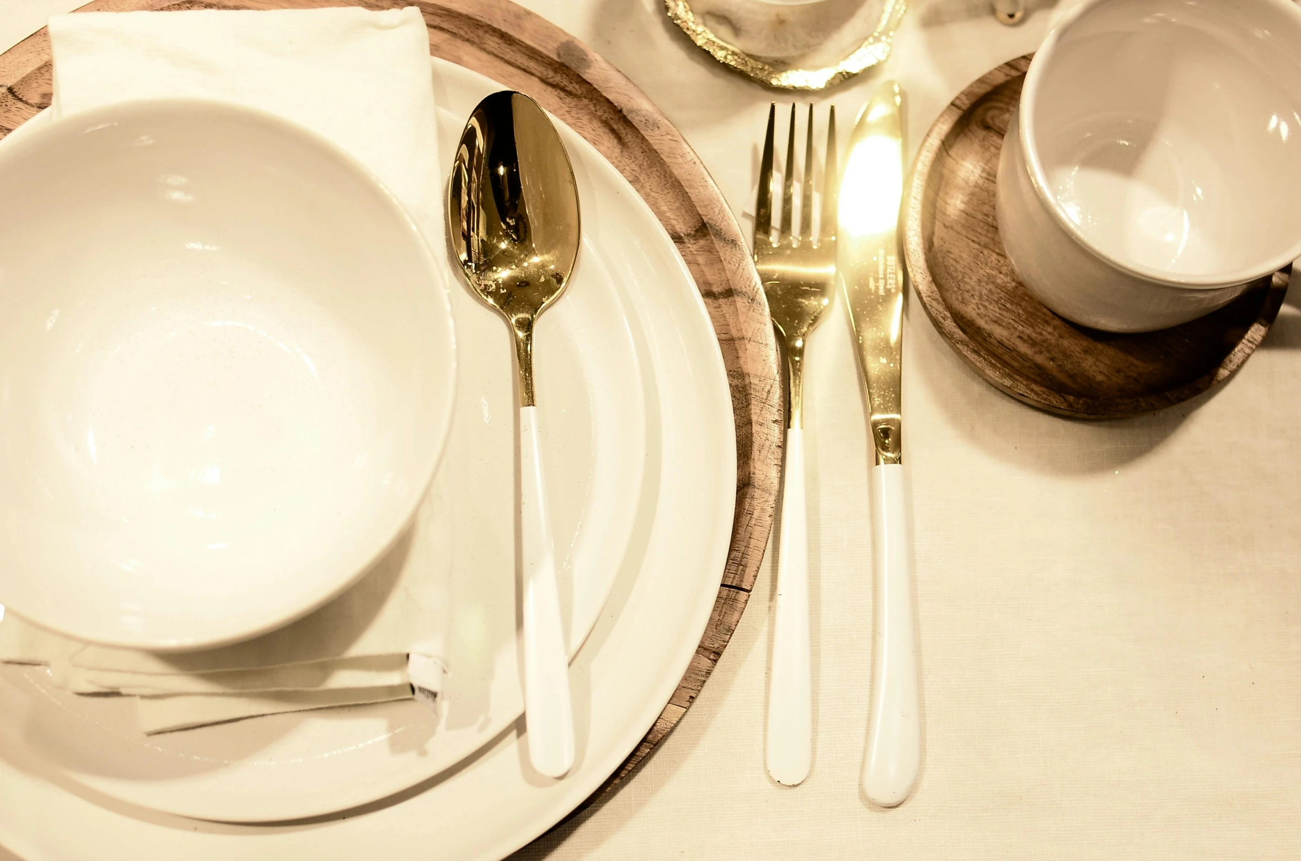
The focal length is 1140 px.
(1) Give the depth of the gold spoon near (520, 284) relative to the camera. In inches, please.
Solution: 13.0in.
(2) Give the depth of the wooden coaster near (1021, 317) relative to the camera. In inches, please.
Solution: 14.2in.
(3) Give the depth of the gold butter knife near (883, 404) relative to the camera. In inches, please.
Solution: 14.0in.
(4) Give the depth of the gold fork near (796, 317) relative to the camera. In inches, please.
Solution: 14.0in.
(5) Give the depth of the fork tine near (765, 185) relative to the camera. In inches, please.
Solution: 14.3in.
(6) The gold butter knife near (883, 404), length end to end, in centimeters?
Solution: 22.1cm.
